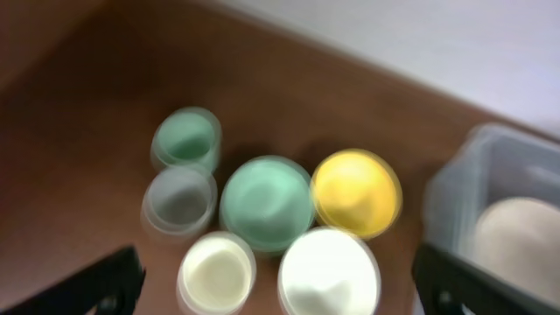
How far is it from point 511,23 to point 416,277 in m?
0.477

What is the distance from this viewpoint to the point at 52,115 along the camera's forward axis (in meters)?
0.453

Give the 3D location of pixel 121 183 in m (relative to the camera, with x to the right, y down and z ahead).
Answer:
(-0.235, 0.037, 0.415)

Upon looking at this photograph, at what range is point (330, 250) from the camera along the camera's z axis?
384mm

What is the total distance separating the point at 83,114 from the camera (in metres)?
0.458

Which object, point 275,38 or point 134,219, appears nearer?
point 134,219

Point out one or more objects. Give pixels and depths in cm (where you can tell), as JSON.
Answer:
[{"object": "grey see-through cup", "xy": [178, 200]}, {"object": "green cup", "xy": [186, 138], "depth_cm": 39.2}, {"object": "teal bowl", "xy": [266, 201], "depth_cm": 41.8}, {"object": "cream cup", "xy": [215, 271], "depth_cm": 37.3}, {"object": "yellow bowl", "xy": [356, 192], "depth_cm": 43.6}]

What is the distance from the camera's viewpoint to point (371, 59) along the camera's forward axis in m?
0.551

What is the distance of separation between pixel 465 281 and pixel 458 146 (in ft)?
1.623

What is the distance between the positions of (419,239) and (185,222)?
0.339 m

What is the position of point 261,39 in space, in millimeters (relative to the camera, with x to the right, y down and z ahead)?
(-39, -233, 558)

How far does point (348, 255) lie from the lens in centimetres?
37.3

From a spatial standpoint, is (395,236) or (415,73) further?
(415,73)

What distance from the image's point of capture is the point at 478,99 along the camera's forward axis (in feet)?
1.709

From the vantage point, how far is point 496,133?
0.342 meters

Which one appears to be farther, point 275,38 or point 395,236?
point 275,38

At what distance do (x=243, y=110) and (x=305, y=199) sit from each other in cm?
19.5

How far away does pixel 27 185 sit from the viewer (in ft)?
1.322
